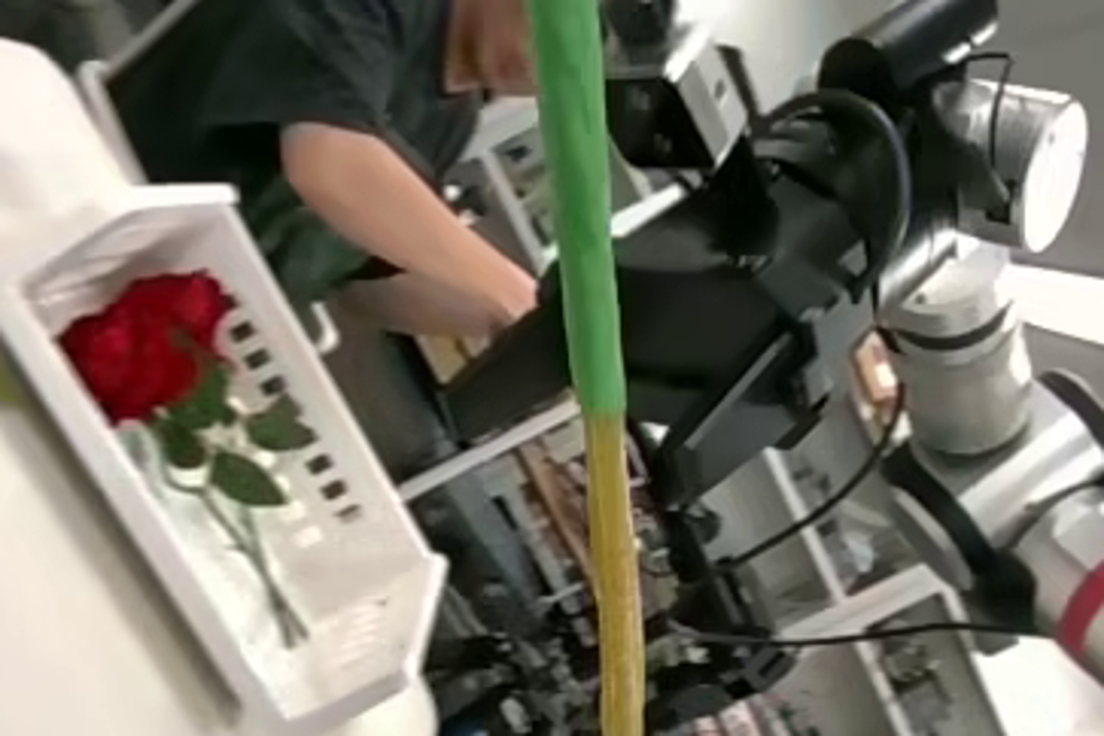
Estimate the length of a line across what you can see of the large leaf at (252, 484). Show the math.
True span: about 5.9 cm
Edges: (211, 464), (284, 501)
Apparent span = sqrt((284 - 211)^2 + (501 - 464)^2) = 82 px
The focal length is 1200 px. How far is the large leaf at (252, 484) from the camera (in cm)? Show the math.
Depth = focal length * true span / apparent span = 1200 * 5.9 / 82 = 86.3 cm
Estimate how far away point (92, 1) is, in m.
3.307
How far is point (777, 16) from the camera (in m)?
5.615
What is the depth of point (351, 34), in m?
1.334
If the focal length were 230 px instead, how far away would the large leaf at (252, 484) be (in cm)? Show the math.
Depth = focal length * true span / apparent span = 230 * 5.9 / 82 = 16.5 cm
